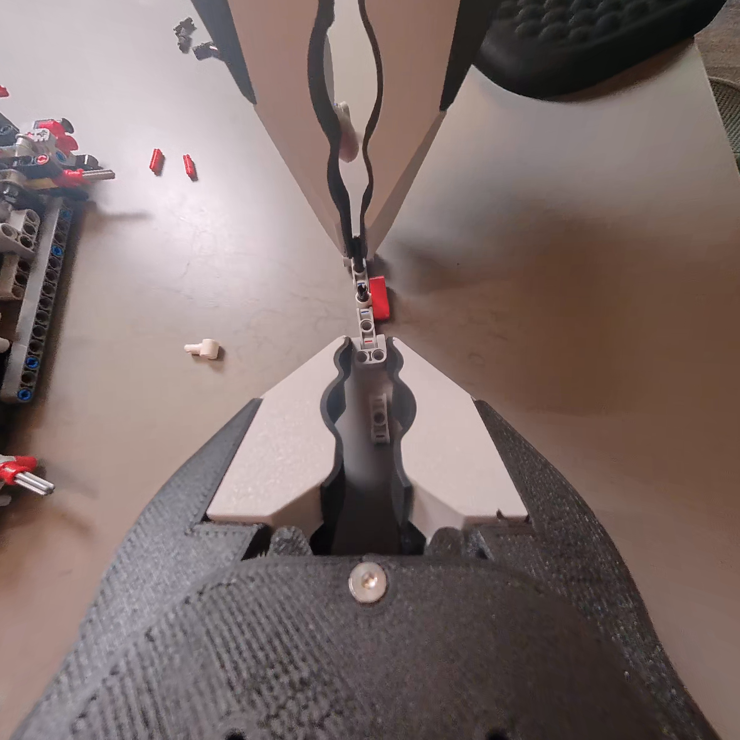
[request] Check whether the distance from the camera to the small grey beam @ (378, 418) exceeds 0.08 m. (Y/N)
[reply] Y
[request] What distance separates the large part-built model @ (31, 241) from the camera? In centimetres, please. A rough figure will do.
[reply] roughly 16 cm
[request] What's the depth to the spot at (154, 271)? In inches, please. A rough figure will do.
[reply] roughly 7 in
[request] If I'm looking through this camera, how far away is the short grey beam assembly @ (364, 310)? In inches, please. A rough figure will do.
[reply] roughly 6 in
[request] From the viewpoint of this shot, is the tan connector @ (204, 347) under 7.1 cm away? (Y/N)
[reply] N
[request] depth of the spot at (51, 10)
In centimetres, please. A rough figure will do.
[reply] roughly 24 cm
